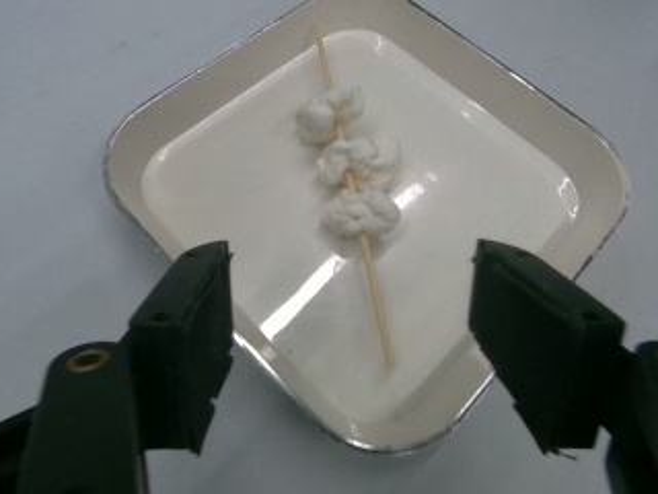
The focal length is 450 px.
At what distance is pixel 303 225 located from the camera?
164 millimetres

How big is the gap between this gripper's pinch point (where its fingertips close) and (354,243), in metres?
0.051

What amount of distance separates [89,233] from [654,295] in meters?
0.208

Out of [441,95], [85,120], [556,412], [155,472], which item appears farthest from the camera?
[441,95]

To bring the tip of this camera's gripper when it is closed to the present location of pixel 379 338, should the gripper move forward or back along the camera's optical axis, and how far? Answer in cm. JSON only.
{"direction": "forward", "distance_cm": 3.7}

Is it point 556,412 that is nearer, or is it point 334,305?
point 556,412

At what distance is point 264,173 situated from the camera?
0.171 meters

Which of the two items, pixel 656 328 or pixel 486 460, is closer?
pixel 486 460

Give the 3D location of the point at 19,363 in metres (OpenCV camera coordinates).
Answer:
(-0.099, 0.037, 0.136)

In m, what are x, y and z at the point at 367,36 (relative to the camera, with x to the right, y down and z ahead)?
(0.017, -0.097, 0.206)

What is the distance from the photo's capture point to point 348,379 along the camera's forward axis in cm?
14.3

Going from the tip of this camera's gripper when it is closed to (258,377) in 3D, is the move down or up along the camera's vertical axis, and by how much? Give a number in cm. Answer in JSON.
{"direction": "down", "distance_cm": 3.6}

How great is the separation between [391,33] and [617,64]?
4.35 inches

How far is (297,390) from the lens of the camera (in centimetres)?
12.8

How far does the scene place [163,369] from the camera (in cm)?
6.6

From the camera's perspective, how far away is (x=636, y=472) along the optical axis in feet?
0.207

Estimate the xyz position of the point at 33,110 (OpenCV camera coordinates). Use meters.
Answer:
(-0.122, -0.056, 0.175)

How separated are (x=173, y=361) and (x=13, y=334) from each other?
0.109 meters

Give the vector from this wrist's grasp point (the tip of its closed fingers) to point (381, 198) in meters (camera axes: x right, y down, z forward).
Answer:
(0.015, -0.024, 0.047)

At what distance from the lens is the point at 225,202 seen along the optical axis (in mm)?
164

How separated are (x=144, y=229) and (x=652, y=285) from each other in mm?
183

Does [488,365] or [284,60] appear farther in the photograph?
[284,60]

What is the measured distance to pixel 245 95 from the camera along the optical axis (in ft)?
0.608

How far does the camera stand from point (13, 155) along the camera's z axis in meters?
0.166

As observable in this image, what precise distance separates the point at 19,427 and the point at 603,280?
0.182 meters

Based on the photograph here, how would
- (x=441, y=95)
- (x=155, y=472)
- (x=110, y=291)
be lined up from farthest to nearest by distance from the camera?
(x=441, y=95), (x=110, y=291), (x=155, y=472)

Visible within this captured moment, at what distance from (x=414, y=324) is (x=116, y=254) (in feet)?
0.352
